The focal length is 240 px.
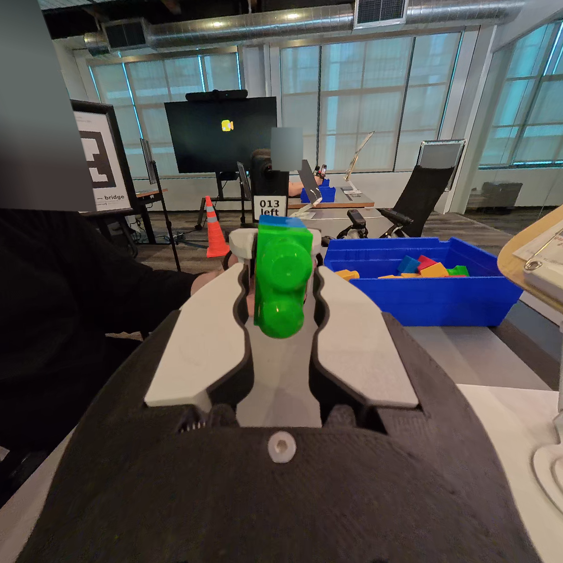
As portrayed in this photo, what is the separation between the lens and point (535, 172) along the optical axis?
413.8 centimetres

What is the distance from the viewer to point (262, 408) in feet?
0.945

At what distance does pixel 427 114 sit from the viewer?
4.292m

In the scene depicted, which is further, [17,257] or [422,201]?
[422,201]

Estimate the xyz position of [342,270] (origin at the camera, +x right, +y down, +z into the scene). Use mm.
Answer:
(145, -25, 556)

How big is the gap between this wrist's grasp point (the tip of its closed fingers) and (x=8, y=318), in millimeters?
297

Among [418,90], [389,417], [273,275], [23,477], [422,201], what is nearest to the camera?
[389,417]

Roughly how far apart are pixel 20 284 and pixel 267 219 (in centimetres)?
29.4

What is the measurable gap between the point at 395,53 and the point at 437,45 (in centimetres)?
64.4

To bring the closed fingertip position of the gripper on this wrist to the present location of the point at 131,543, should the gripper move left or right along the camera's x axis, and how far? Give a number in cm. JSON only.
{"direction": "left", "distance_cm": 2.5}

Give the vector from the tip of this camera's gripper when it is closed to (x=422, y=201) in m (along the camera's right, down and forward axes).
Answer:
(0.716, -0.398, 1.059)

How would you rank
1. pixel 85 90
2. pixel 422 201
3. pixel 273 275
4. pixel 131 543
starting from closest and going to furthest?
1. pixel 131 543
2. pixel 273 275
3. pixel 422 201
4. pixel 85 90

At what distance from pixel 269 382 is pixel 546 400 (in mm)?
333

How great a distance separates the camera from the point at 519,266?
0.791 feet

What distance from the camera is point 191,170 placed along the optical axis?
3850mm

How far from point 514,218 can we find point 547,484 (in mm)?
5542

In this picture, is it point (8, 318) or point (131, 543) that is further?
point (8, 318)

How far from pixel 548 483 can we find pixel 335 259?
44.0 centimetres

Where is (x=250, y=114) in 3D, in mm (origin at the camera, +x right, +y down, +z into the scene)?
(-449, -2419, 3428)

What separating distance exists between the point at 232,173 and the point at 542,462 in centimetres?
426.9

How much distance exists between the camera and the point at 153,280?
1.286 ft

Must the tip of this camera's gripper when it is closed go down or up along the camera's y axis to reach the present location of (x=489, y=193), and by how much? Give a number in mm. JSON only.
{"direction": "up", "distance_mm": 1625}

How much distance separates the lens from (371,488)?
0.045m

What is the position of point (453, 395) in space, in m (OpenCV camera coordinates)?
(0.047, 0.031, 0.065)

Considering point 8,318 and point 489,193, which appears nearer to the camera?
point 8,318

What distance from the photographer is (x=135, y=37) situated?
3.576m

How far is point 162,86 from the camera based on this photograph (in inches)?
174.65
